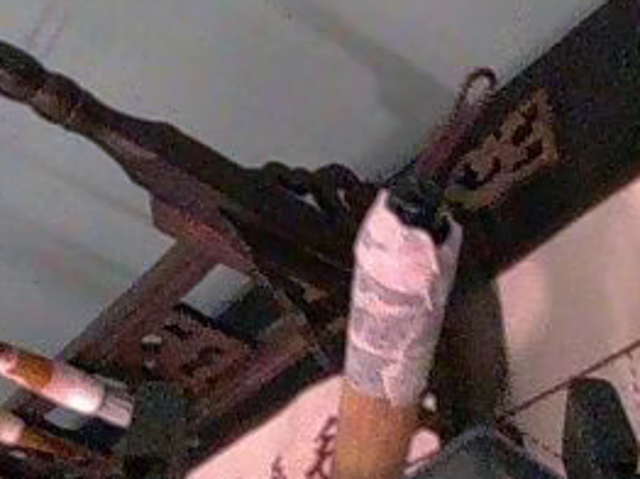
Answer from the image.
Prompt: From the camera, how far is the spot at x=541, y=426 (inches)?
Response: 11.5 inches

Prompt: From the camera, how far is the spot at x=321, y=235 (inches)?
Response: 11.2 inches

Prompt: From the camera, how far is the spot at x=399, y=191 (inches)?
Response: 5.5 inches

